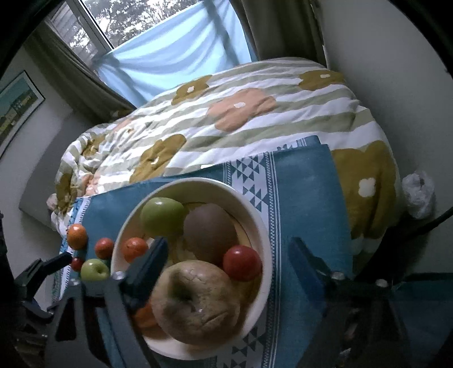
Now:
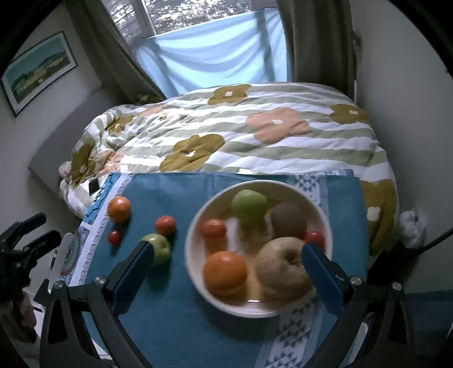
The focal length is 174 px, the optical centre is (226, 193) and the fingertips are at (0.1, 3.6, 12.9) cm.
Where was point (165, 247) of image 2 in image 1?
[102, 272]
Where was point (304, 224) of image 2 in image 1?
[233, 231]
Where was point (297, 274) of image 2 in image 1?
[189, 323]
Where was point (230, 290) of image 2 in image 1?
[146, 322]
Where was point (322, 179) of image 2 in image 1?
[269, 158]
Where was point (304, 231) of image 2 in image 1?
[233, 243]
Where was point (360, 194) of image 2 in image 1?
[330, 168]
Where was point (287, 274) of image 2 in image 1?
[173, 321]
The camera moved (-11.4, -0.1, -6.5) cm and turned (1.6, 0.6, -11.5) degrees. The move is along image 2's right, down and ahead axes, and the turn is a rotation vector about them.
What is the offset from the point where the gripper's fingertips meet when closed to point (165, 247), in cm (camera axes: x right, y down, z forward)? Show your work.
In image 1: (102, 272)
Lens distortion: too large to triangulate
Depth by eye ~ 25.3 cm
Right of the camera ~ -9.8 cm
Down from the camera ~ 8.6 cm
Offset = (right, down, depth) - fingertips = (-9.8, 8.6, 25.3) - (0.1, 3.6, 12.9) = (-9.9, 5.0, 12.4) cm
Is that point where the fingertips would close? no
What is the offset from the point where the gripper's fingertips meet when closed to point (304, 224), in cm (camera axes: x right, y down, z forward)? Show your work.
In image 1: (233, 231)
Lens distortion: too large to triangulate
Depth by eye ~ 21.4 cm
Right of the camera ~ 10.4 cm
Down from the camera ~ 4.1 cm
Offset = (right, down, depth) - fingertips = (10.4, 4.1, 21.4) - (0.1, 3.6, 12.9) = (10.3, 0.5, 8.5) cm
Is that point where the fingertips would close? no
